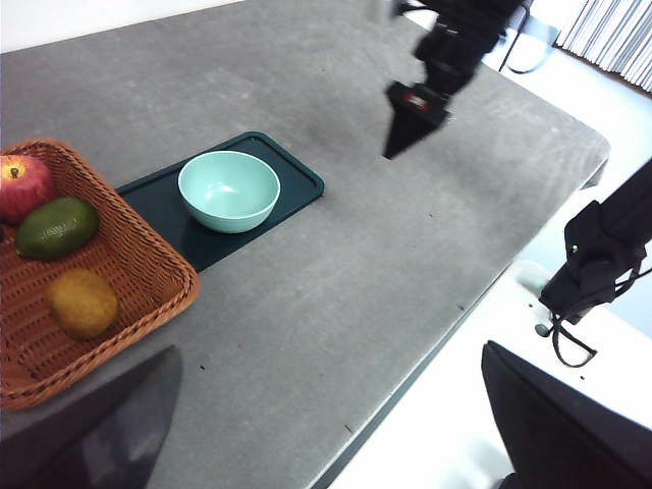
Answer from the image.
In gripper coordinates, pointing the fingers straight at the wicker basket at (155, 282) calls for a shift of 0.190m left and 0.138m down.
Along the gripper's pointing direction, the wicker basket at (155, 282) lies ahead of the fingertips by 0.341m.
